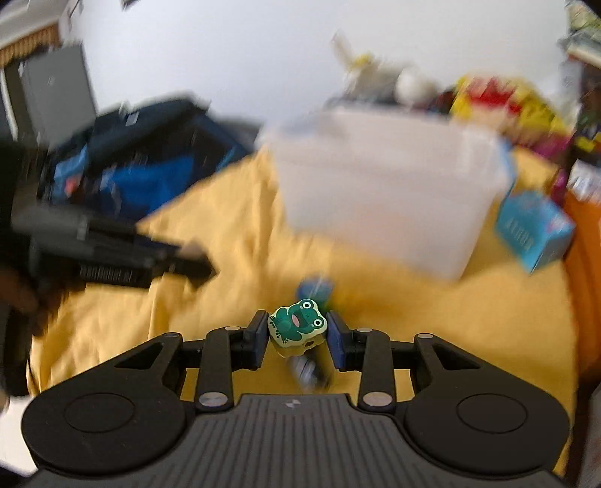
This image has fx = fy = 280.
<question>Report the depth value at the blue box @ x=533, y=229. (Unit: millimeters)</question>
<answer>265</answer>
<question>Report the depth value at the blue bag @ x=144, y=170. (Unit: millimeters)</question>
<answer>673</answer>
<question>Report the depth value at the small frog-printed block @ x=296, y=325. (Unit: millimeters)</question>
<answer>132</answer>
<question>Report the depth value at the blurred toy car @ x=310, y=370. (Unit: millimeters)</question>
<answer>205</answer>
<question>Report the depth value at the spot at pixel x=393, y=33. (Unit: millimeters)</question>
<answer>550</answer>
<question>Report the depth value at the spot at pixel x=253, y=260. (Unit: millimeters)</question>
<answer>342</answer>
